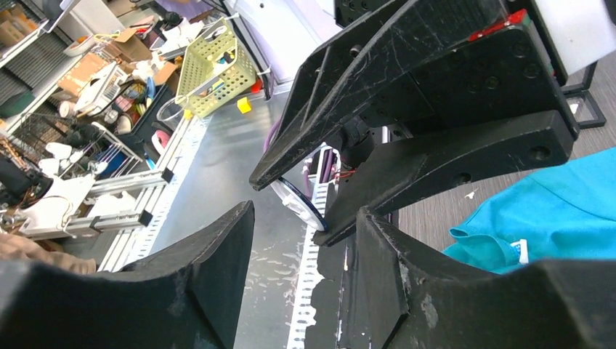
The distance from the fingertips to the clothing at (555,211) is 38 cm.
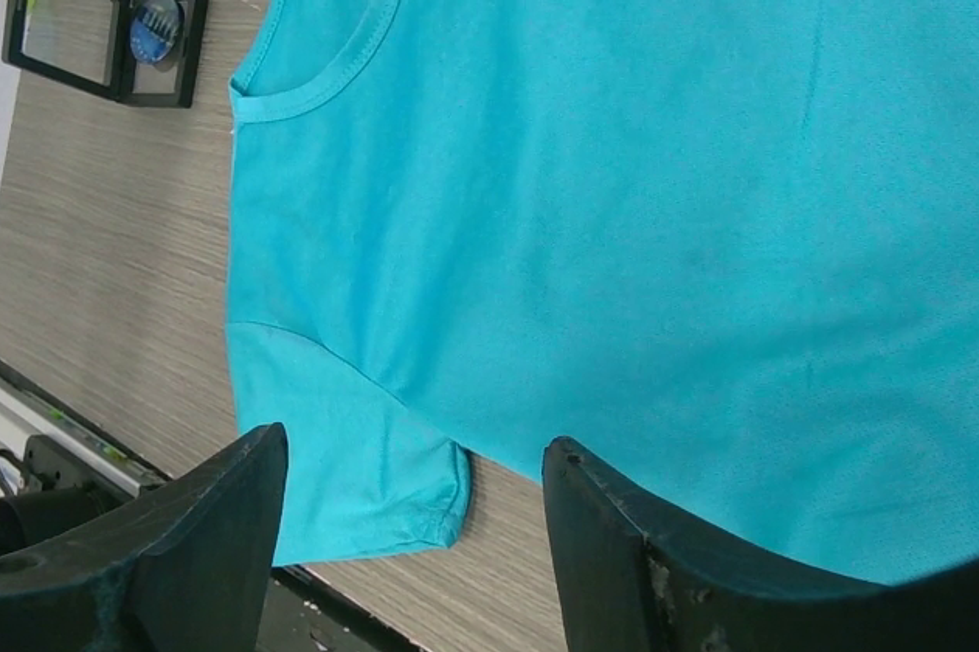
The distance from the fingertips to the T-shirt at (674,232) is 17 cm.
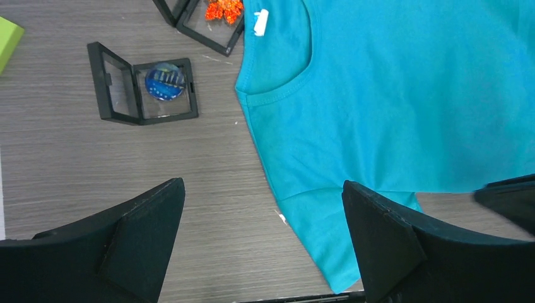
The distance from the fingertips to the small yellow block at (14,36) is 35 cm.
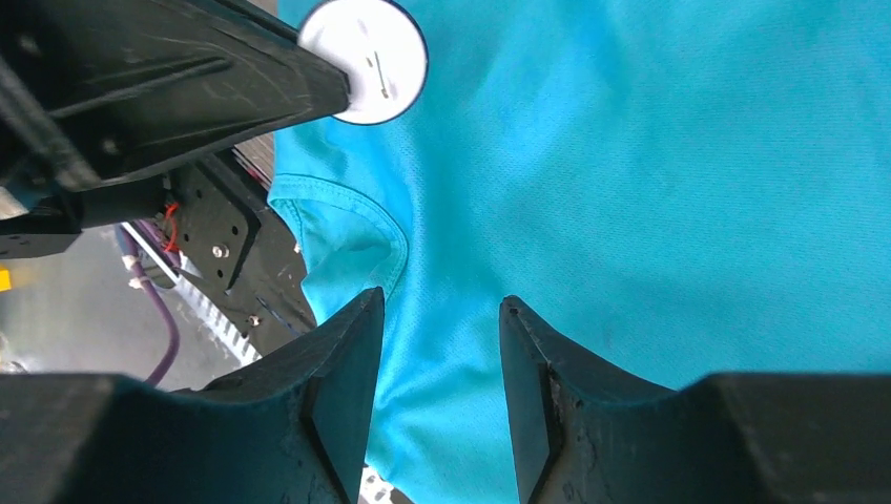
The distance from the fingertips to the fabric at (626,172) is 10 cm.
